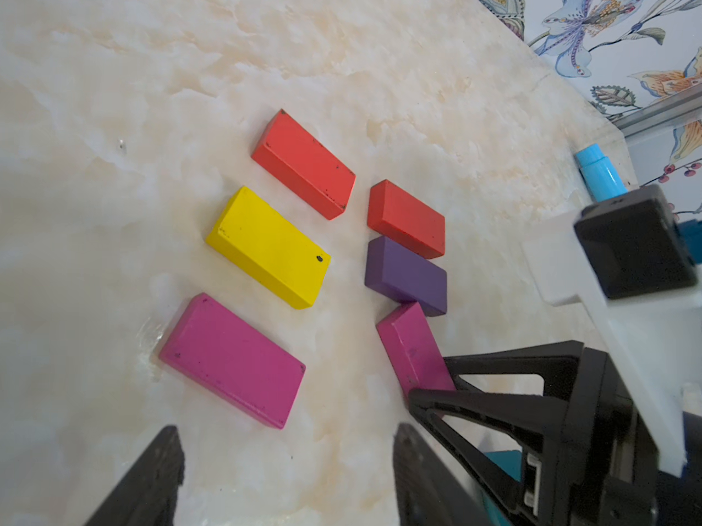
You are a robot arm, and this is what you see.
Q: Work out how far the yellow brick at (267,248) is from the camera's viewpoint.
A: 17.5 cm.
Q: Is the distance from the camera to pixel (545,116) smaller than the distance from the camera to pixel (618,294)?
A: No.
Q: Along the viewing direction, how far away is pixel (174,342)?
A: 13.8 cm.
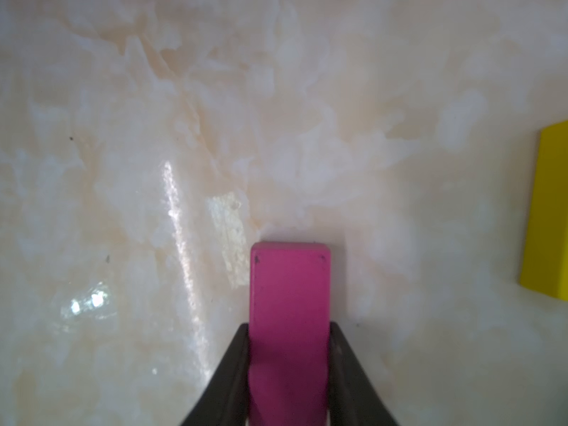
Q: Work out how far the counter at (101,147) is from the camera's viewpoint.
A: 10.4 cm.
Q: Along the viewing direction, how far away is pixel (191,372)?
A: 10.2 cm.
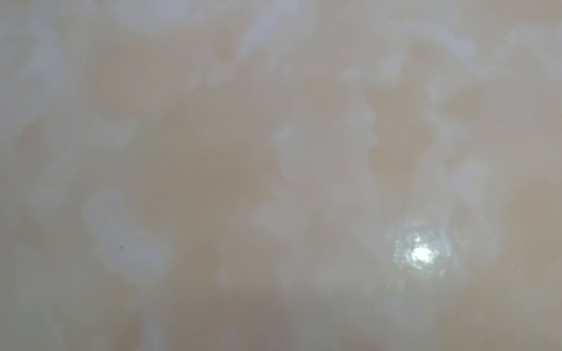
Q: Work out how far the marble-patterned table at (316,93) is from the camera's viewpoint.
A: 11.7 cm.
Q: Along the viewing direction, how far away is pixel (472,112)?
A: 11.2 cm.
